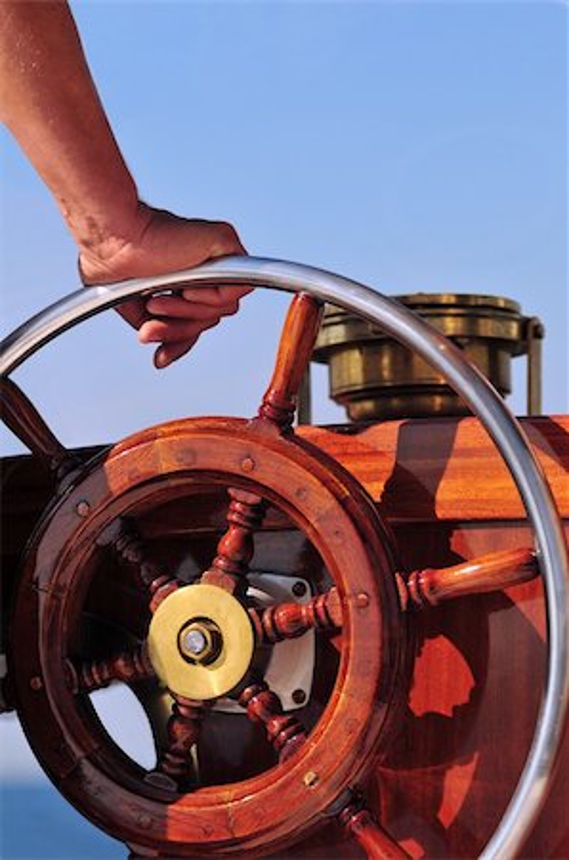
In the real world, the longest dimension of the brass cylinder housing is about 0.7 feet.
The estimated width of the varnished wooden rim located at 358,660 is 1.0 feet.
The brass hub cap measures 0.3 feet across.
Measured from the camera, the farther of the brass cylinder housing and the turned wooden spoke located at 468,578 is the brass cylinder housing.
